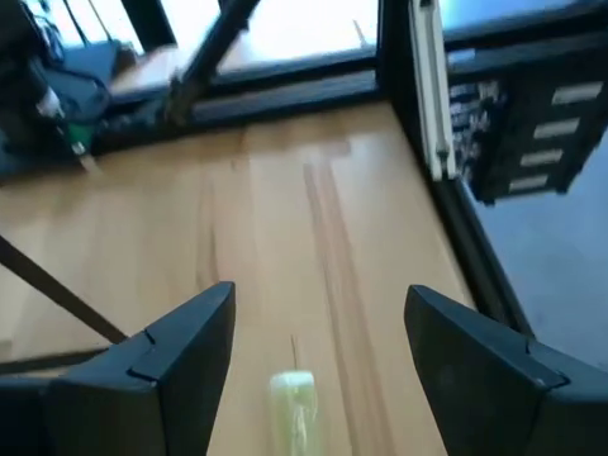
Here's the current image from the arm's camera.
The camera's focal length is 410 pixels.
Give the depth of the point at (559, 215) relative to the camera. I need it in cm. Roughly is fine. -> Its depth is about 127 cm.
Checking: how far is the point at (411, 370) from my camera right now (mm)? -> It's roughly 257 mm from the lens.
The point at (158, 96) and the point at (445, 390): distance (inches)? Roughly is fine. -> It comes to 17 in.
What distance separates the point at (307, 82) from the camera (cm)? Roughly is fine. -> It's roughly 42 cm from the lens.
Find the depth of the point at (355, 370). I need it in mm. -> I'd estimate 260 mm.
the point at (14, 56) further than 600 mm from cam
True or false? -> False.
